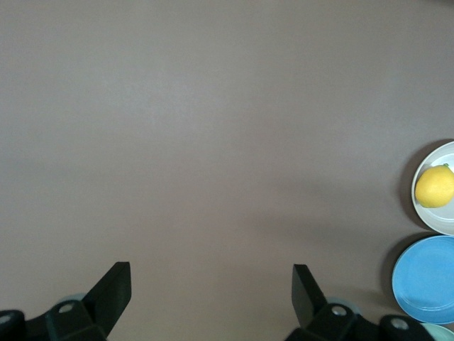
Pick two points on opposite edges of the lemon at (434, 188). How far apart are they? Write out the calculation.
True size ~ 8.0 cm
Endpoints: (434, 166), (434, 207)
Apparent size = 207 - 166 = 41 px
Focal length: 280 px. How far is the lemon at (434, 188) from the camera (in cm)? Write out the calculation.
Distance from the camera = focal length * true size / apparent size = 280 * 8.0 / 41 = 54.6 cm
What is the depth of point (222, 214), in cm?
60.5
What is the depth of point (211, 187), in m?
0.598
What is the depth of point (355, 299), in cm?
61.5
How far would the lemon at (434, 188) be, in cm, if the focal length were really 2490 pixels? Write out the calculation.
Distance from the camera = focal length * true size / apparent size = 2490 * 8.0 / 41 = 485.9 cm
